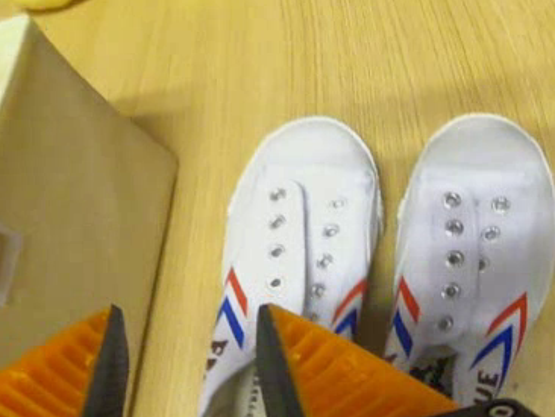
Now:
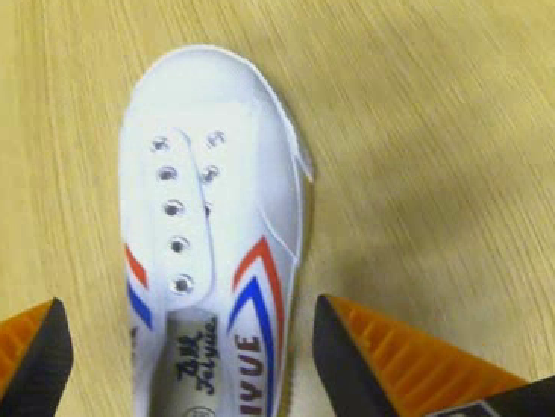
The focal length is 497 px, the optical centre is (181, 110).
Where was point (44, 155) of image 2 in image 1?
hidden
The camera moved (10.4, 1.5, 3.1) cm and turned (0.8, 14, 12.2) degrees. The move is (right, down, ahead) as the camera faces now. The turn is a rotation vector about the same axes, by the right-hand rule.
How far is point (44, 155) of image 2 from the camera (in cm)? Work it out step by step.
In image 1: hidden, so can't triangulate
Depth ≈ 29.2 cm
